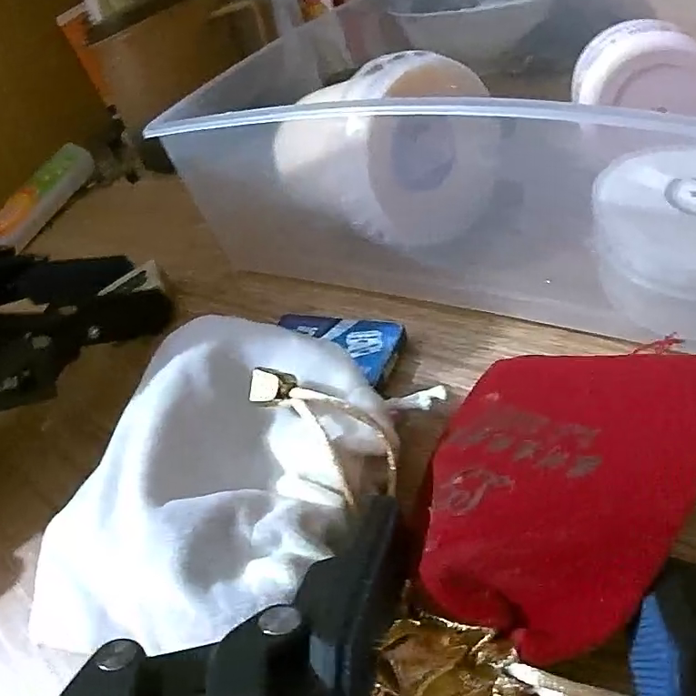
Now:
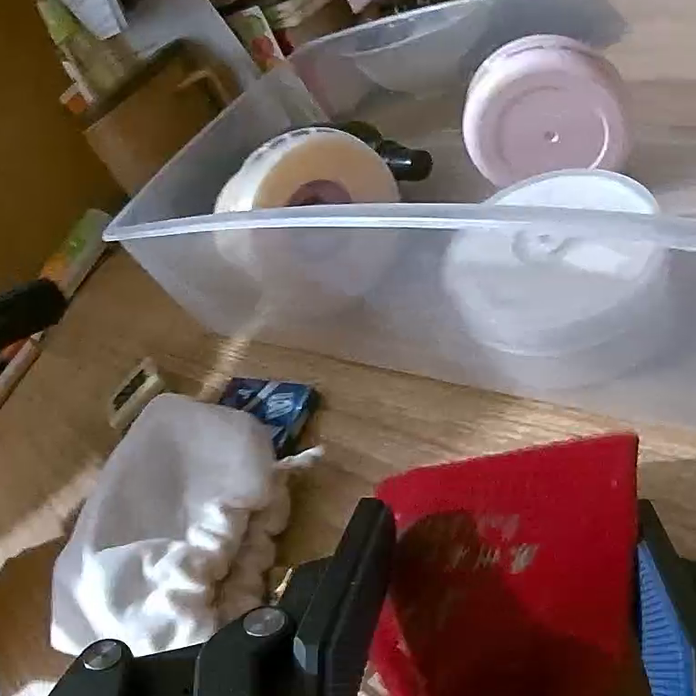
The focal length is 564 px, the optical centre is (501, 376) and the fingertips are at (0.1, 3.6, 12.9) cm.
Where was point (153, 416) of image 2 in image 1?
[209, 334]
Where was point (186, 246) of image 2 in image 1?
[266, 142]
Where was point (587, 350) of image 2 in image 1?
out of view
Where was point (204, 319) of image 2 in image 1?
[241, 252]
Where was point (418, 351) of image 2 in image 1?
[528, 294]
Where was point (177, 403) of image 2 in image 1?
[237, 324]
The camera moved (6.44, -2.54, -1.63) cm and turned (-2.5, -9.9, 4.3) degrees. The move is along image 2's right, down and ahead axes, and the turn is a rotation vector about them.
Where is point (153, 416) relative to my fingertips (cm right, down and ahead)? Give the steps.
Match in image 1: (209, 334)
Lens distortion: too large to triangulate
Estimated depth ~ 16.7 cm
Right of the camera ~ -12.0 cm
Down from the camera ~ 1.4 cm
From the fingertips = (right, down, depth) - fingertips = (-12.0, 1.4, 16.7) - (0.1, 3.6, 12.9) = (-12.1, -2.2, 3.8) cm
Between the fingers? no
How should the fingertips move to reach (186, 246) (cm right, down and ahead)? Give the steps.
Match in image 1: (266, 142)
Lens distortion: too large to triangulate
Estimated depth ~ 16.8 cm
Right of the camera ~ -10.8 cm
Down from the camera ~ -4.5 cm
From the fingertips = (right, down, depth) - fingertips = (-10.8, -4.5, 16.8) - (0.1, 3.6, 12.9) = (-10.9, -8.1, 3.9) cm
Between the fingers? no
